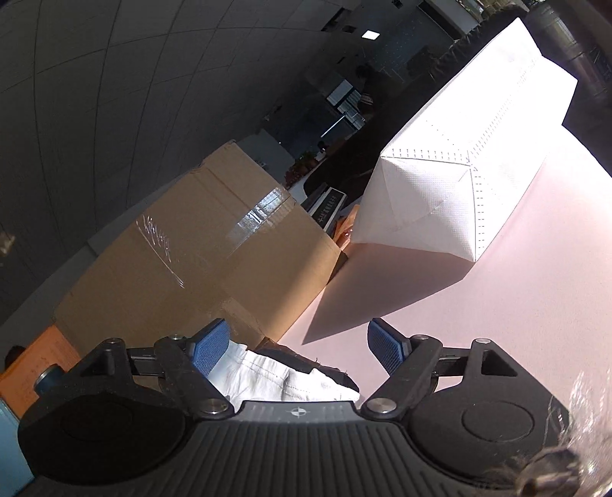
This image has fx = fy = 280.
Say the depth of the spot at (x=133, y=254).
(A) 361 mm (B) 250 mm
A
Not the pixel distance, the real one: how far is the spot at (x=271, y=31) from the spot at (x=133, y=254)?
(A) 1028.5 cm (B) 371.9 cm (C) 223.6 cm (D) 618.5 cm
B
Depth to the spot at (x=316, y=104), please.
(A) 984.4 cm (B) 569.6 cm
B
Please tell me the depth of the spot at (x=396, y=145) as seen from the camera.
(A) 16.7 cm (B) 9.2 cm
A
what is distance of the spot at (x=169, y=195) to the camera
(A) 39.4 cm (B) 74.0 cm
A
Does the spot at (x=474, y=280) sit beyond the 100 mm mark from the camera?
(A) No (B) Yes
B
